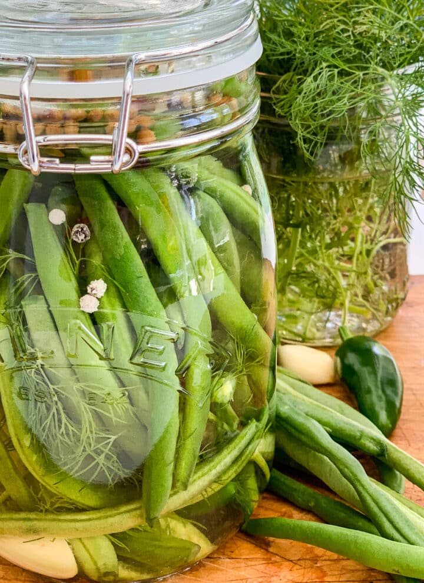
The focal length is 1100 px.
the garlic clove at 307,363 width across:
13 mm
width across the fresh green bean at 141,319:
9 mm
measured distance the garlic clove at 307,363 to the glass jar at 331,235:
52 mm
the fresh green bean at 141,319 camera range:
316 mm
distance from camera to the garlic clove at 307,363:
428 mm
